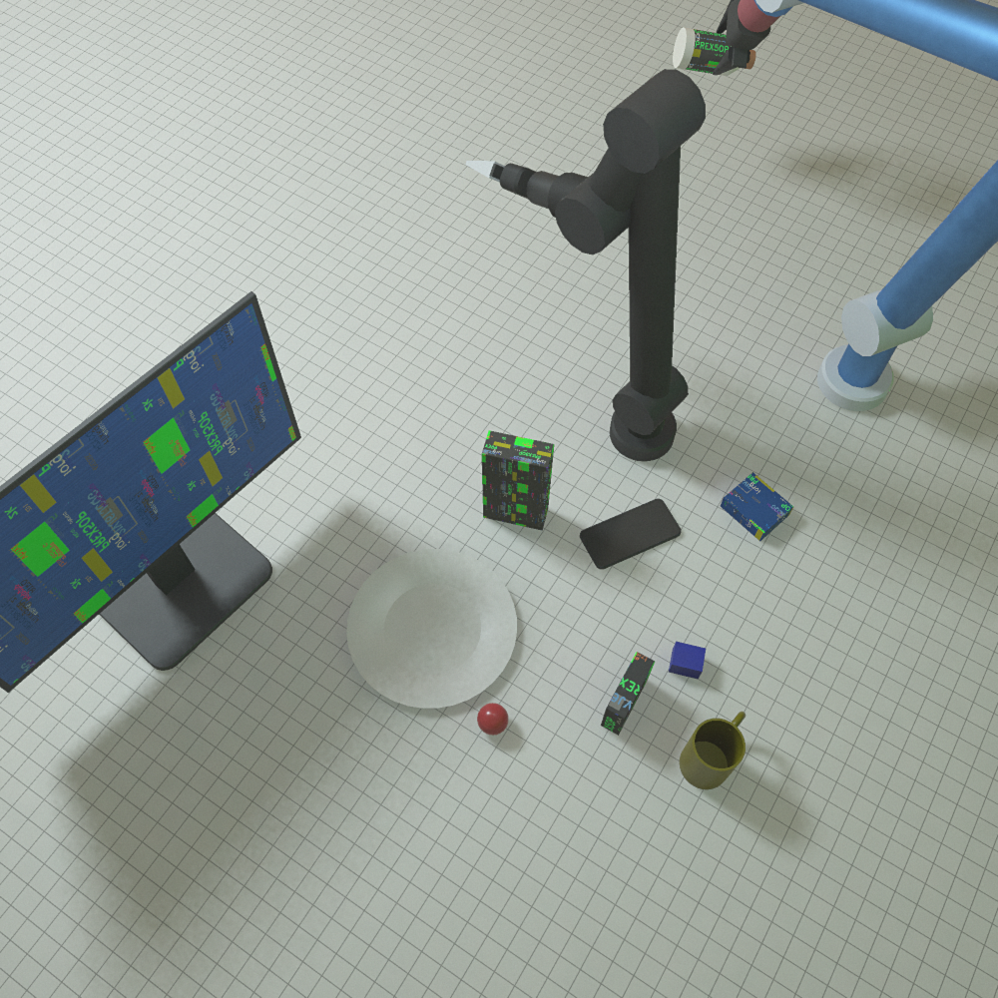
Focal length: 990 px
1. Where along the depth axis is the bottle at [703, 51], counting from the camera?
5.3 ft.
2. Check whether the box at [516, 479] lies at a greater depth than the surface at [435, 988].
Yes.
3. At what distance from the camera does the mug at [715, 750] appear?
4.4 ft.
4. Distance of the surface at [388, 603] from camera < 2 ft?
No.
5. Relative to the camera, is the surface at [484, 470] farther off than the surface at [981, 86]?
No.
